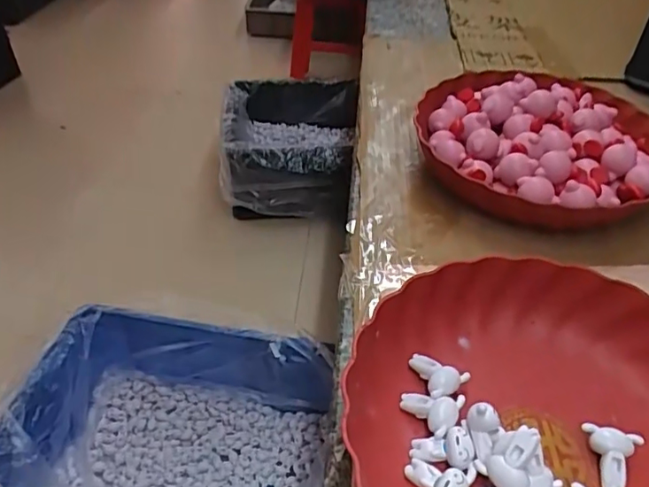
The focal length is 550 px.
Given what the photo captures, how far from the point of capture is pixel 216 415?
45.27 inches

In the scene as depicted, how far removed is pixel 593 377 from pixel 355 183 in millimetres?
284

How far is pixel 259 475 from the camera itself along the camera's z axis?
1.069 metres

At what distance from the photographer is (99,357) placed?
1146mm

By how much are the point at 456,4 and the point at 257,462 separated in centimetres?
94.6

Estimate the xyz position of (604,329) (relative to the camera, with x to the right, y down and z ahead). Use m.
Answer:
(0.201, 0.062, 0.392)

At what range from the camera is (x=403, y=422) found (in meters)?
0.346

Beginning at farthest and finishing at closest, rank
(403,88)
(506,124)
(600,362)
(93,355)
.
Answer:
(93,355)
(403,88)
(506,124)
(600,362)

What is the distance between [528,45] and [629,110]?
0.332 metres

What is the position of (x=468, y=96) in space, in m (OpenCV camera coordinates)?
(0.164, -0.167, 0.625)

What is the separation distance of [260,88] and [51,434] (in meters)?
1.482

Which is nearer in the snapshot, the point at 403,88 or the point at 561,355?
the point at 561,355

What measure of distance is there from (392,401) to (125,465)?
883 mm

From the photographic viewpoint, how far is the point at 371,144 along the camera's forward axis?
2.015ft

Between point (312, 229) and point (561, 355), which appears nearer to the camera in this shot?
point (561, 355)

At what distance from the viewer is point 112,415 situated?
112.0 centimetres

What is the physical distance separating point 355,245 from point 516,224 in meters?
0.145

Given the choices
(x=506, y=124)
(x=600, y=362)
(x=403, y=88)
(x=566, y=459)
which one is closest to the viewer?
(x=566, y=459)

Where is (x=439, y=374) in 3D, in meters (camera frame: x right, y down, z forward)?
(0.074, 0.084, 0.353)

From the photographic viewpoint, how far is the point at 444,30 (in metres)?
1.035

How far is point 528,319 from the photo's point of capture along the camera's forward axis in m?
0.406

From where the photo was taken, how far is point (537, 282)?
40.4 cm

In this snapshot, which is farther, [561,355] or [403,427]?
[561,355]
